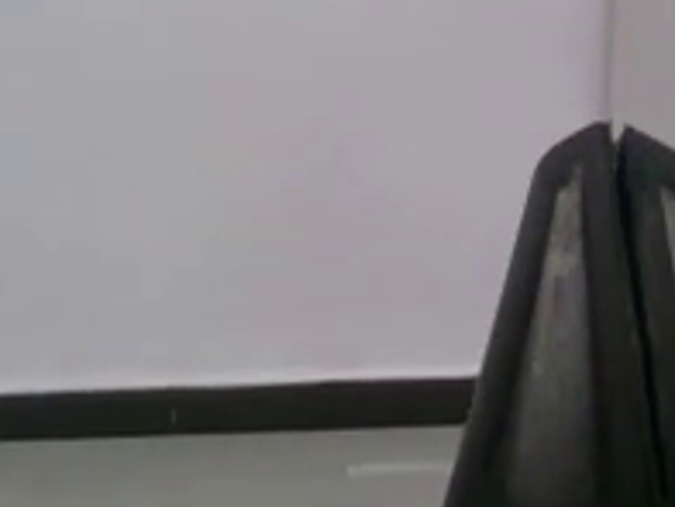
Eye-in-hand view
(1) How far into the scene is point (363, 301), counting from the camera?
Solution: 85.1 centimeters
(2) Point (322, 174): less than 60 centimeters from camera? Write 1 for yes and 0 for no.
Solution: 0
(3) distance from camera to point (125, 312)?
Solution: 87.2 centimeters
